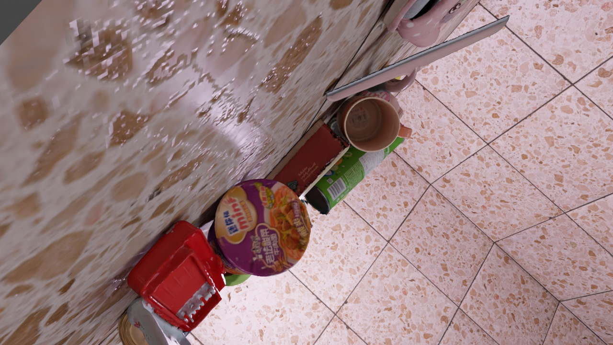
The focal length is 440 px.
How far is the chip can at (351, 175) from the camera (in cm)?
80.9
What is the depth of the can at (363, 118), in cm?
82.1
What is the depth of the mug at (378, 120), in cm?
69.9
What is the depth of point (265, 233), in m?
0.473
